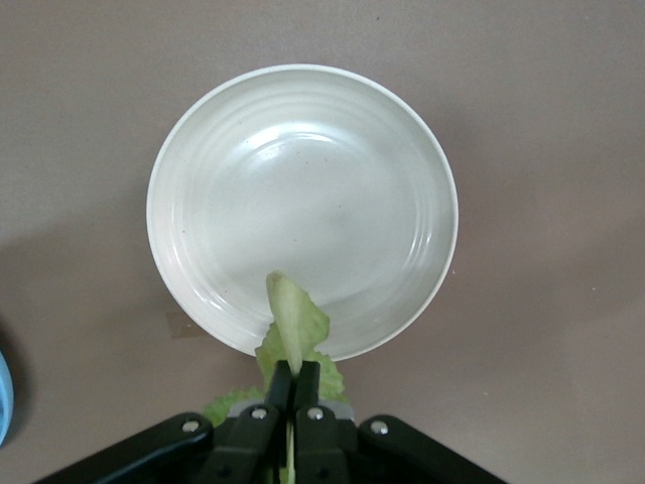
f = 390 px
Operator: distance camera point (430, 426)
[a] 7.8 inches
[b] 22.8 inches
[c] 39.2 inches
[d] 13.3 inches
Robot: d
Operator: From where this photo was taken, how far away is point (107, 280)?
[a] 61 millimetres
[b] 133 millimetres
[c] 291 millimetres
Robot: c
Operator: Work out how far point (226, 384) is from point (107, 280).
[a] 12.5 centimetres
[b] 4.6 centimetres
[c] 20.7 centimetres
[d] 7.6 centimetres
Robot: a
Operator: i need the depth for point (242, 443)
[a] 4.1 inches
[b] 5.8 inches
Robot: a
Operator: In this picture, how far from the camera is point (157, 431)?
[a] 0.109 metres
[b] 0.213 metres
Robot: a
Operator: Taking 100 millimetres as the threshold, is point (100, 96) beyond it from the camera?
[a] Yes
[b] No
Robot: a
